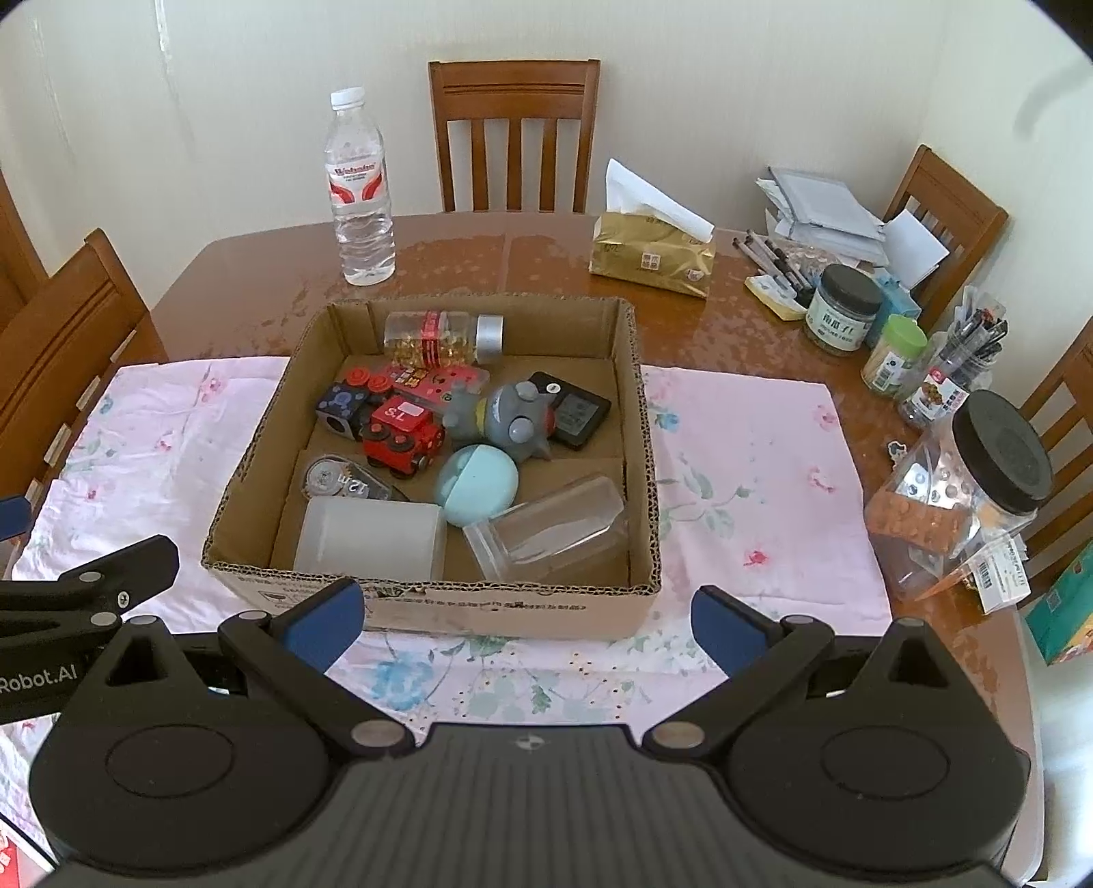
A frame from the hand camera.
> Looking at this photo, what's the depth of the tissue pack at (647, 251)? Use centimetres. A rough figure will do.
48
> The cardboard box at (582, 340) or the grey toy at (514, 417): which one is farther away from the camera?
cardboard box
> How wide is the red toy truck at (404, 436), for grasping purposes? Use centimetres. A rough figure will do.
5
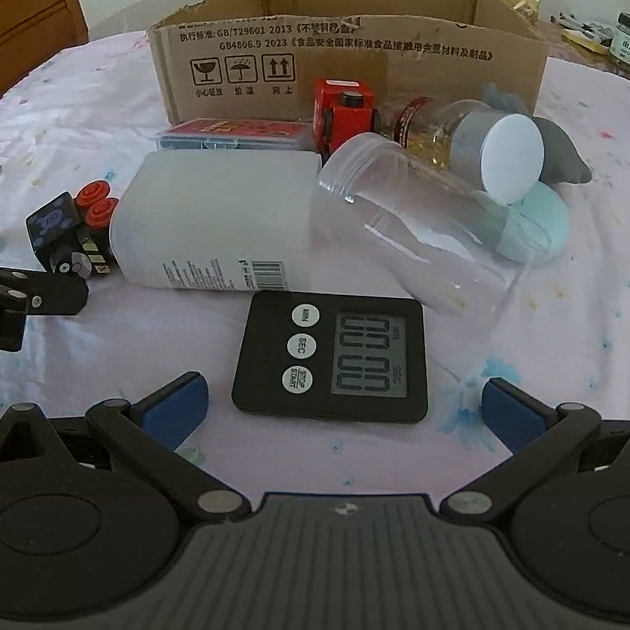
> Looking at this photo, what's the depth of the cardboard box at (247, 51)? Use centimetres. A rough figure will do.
23
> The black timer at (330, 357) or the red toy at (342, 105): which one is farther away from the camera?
red toy
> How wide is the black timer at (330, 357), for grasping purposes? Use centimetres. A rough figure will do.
7
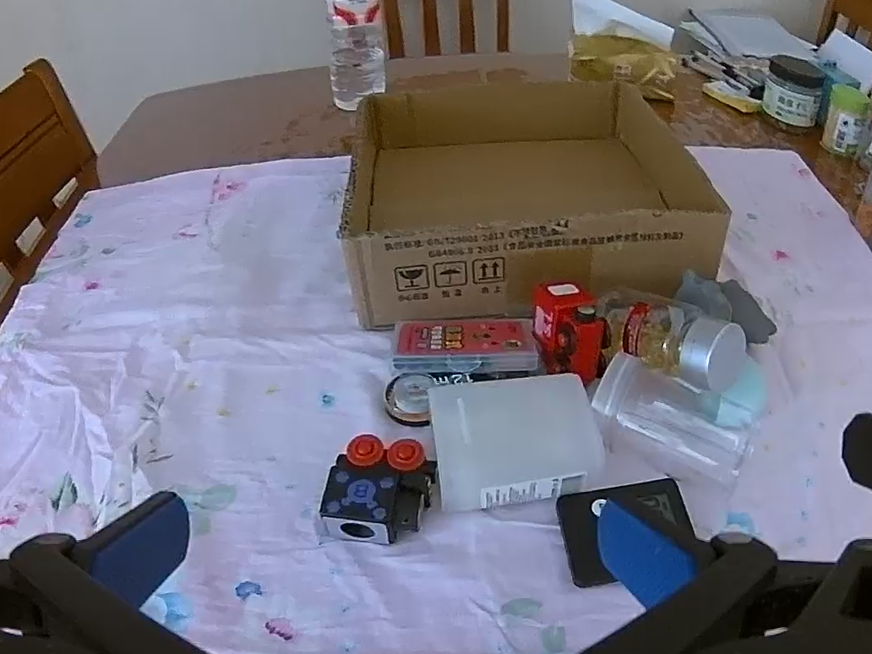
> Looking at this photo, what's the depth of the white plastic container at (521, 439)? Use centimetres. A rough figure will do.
30
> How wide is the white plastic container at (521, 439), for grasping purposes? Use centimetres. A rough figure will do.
8
